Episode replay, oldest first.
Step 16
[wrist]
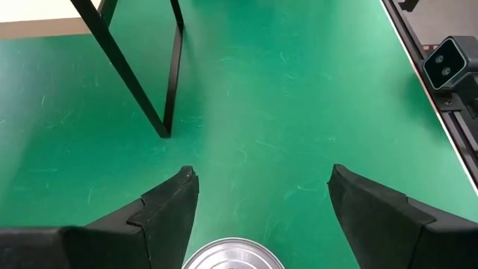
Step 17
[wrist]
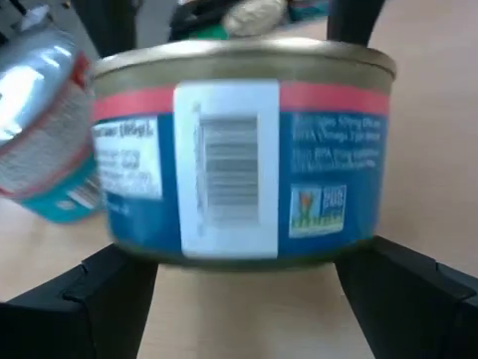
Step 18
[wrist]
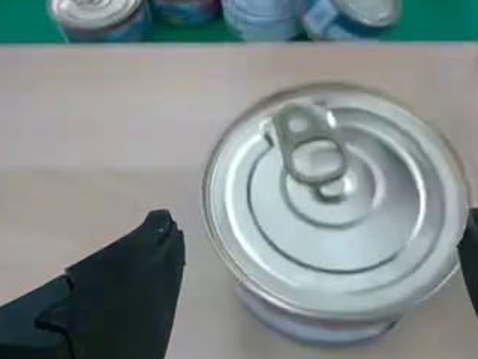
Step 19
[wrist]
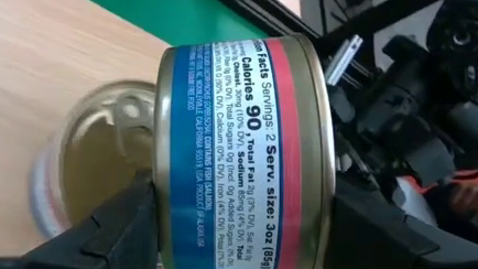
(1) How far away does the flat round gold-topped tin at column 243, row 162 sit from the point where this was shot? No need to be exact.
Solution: 9 cm.
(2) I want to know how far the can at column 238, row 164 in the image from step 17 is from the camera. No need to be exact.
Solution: 6 cm.
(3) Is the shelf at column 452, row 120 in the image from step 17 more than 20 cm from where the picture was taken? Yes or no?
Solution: No.
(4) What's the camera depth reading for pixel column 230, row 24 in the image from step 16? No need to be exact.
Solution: 37 cm.
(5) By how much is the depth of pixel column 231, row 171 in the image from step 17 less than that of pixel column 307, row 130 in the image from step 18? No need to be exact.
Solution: 10 cm.
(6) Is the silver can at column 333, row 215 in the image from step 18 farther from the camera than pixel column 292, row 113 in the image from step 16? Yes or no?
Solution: No.
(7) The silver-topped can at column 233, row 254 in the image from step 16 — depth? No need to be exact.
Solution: 18 cm.
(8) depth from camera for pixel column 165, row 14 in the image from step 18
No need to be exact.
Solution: 46 cm.
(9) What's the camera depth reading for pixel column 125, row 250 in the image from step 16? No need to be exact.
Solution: 5 cm.
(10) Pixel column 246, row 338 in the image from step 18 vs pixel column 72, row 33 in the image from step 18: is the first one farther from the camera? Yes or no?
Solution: No.
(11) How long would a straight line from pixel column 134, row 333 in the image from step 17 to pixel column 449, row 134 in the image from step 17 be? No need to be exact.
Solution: 13 cm.
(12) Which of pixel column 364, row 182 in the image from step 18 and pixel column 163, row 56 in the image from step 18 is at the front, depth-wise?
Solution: Pixel column 364, row 182 in the image from step 18.
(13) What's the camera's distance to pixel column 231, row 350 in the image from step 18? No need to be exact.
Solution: 17 cm.
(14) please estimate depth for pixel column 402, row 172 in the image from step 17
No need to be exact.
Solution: 13 cm.
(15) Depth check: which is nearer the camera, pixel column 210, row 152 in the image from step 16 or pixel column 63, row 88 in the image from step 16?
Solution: Pixel column 210, row 152 in the image from step 16.
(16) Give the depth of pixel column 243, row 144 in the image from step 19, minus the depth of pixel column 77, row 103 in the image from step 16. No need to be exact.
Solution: -22 cm.
